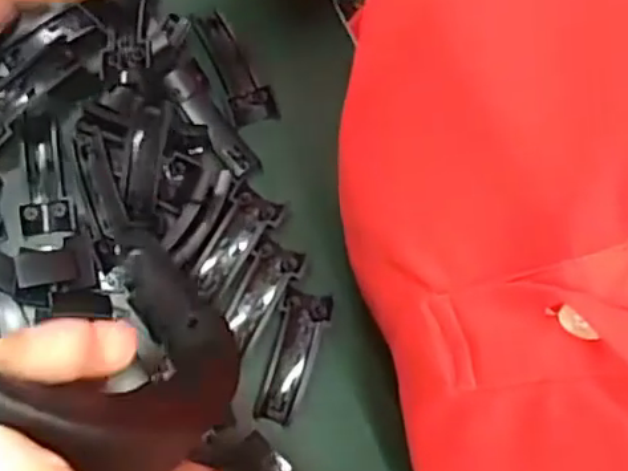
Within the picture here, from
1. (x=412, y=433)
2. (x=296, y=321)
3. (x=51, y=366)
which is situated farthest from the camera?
(x=296, y=321)

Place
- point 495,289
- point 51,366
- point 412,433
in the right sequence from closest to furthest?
point 51,366
point 495,289
point 412,433

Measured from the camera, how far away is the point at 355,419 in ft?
1.203

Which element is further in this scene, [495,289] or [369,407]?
[369,407]

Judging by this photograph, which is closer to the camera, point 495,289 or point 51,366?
point 51,366

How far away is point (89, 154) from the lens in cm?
34.7

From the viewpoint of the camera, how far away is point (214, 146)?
366 mm

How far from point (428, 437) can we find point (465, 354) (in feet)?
0.106

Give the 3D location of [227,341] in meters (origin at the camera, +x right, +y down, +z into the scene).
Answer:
(-0.030, 0.036, 0.272)

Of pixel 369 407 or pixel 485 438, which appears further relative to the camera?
pixel 369 407

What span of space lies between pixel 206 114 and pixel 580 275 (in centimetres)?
19.5

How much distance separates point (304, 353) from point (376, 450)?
5.3 cm

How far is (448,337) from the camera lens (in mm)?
257

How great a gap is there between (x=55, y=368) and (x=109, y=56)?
0.210 m

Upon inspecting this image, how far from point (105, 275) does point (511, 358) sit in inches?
7.21

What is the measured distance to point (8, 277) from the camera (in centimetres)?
33.9

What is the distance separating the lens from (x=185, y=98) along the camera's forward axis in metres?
0.364

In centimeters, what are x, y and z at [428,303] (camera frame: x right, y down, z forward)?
(3.4, 2.1, 26.0)

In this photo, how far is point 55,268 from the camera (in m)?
0.337

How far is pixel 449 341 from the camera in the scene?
257 mm

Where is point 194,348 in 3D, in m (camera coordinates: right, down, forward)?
(-0.041, 0.038, 0.269)

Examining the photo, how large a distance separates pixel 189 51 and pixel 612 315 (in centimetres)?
23.5

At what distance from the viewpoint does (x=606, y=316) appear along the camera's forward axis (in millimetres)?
221
